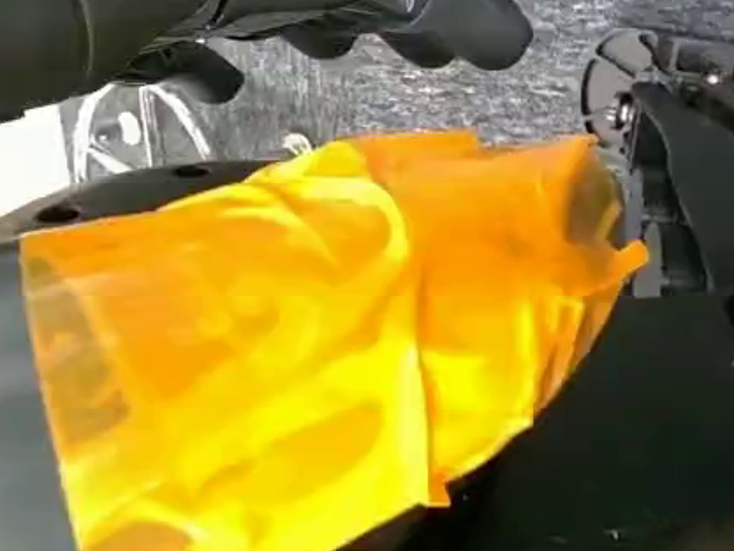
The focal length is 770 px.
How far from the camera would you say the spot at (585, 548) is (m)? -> 0.133 m.
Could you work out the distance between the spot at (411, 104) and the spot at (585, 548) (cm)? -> 62.5 cm.
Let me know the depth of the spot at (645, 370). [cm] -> 18.3 cm.
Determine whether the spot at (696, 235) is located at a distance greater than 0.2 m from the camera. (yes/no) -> Yes.
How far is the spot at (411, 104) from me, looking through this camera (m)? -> 0.723 m.
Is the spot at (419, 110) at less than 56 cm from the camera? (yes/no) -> No.
